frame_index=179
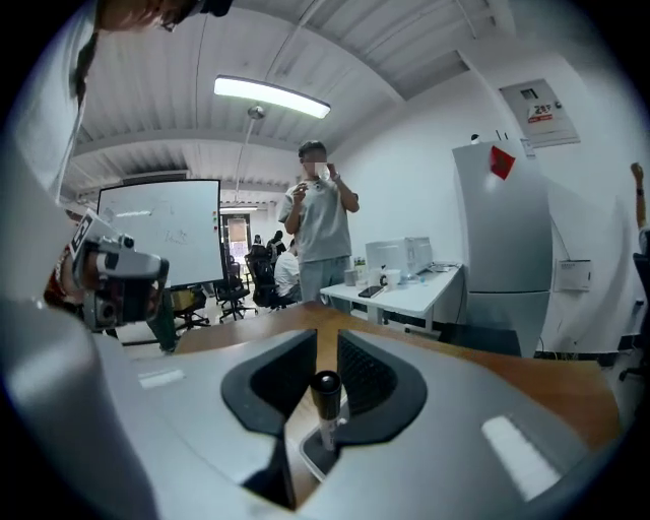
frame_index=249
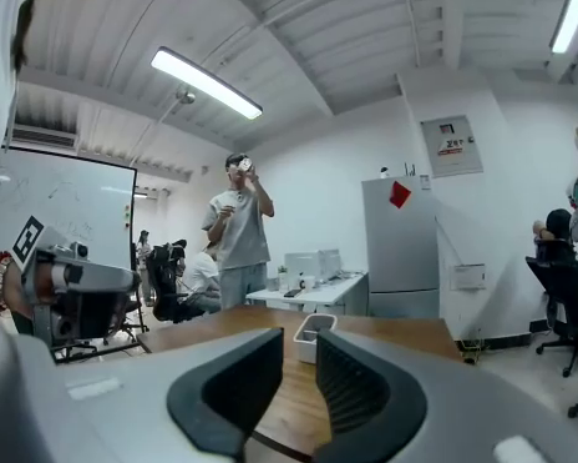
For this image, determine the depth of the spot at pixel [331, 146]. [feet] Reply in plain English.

Looking through the camera, the spot at pixel [331, 146] is about 7.2 feet away.

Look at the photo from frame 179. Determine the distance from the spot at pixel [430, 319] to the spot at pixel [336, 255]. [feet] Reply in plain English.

The spot at pixel [430, 319] and the spot at pixel [336, 255] are 4.0 feet apart.

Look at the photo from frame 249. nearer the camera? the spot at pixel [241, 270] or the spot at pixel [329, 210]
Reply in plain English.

When the spot at pixel [241, 270] and the spot at pixel [329, 210] are compared by distance to the camera, the closer is the spot at pixel [241, 270].

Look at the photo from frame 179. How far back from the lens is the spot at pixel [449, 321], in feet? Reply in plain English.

The depth of the spot at pixel [449, 321] is 4.0 feet.

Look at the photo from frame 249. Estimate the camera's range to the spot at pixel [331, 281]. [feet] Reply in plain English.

In camera coordinates, the spot at pixel [331, 281] has a depth of 4.7 feet.

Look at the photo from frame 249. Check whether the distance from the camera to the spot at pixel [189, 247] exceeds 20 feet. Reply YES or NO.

NO.

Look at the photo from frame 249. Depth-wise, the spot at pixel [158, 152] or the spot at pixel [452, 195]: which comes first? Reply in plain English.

Of the spot at pixel [158, 152] and the spot at pixel [452, 195], the camera is closer to the spot at pixel [452, 195].

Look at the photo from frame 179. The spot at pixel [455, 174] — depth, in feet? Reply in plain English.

As far as I can tell, the spot at pixel [455, 174] is 2.5 feet from the camera.

